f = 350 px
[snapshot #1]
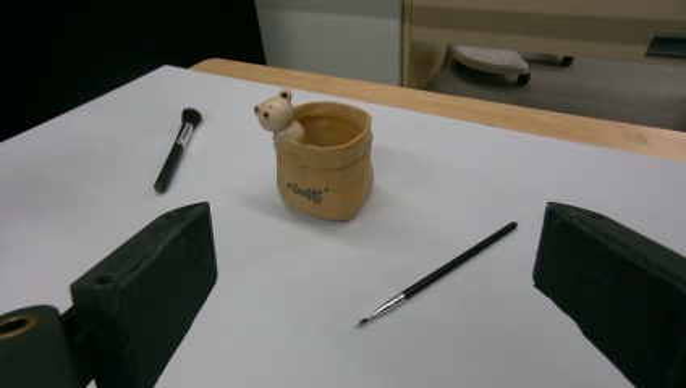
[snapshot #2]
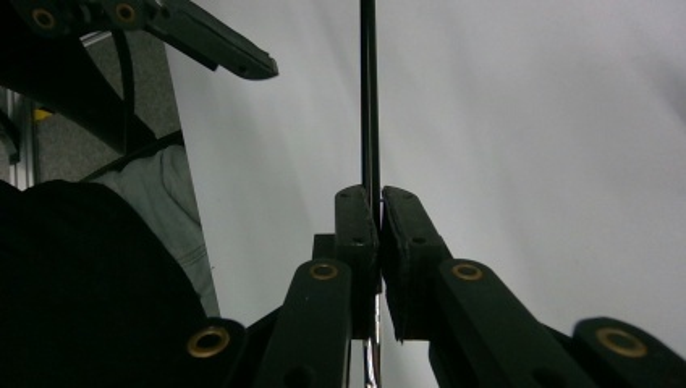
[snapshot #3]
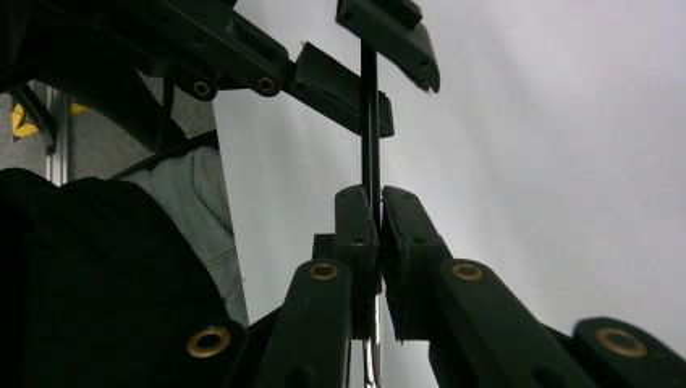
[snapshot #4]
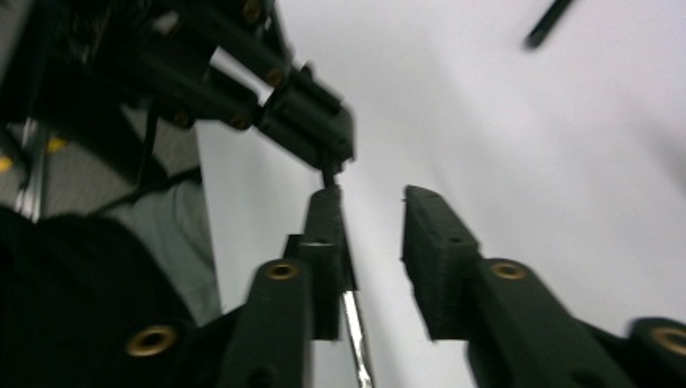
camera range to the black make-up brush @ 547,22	25.1cm
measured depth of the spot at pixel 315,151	14.4cm
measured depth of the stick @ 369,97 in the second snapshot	9.3cm
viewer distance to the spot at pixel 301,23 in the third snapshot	25.5cm
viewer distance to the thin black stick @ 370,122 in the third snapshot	9.3cm
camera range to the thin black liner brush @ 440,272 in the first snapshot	25.0cm
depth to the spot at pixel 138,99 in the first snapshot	52.7cm
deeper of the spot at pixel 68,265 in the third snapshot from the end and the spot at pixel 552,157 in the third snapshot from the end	the spot at pixel 68,265 in the third snapshot from the end
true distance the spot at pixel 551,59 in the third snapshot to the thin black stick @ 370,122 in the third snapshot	17.6cm
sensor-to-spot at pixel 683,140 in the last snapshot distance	21.2cm
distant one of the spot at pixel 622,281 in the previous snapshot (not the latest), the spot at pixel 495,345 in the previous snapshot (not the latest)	the spot at pixel 622,281 in the previous snapshot (not the latest)
